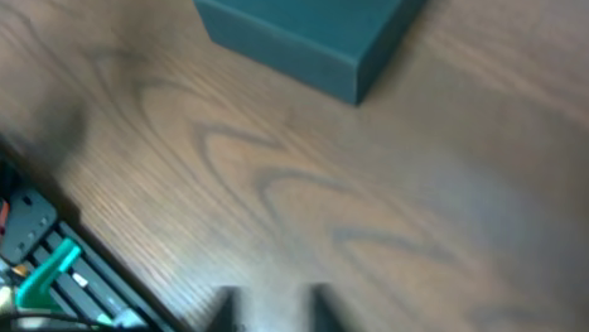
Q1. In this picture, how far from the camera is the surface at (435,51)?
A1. ~18.2 inches

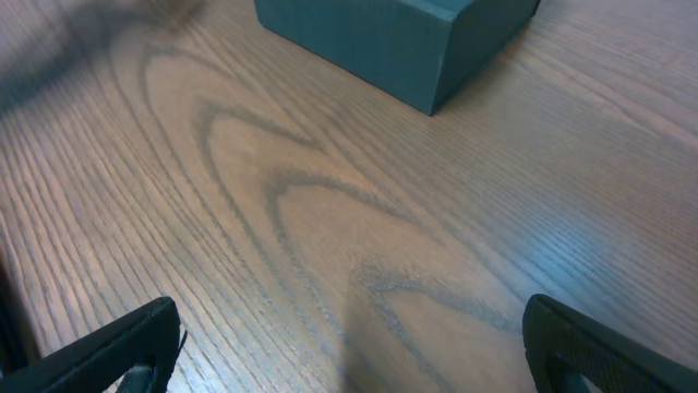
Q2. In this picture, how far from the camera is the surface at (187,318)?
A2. ~7.7 inches

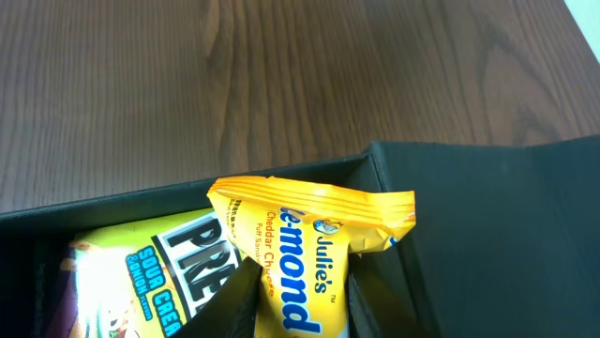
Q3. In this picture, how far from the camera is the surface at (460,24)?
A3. ~10.9 inches

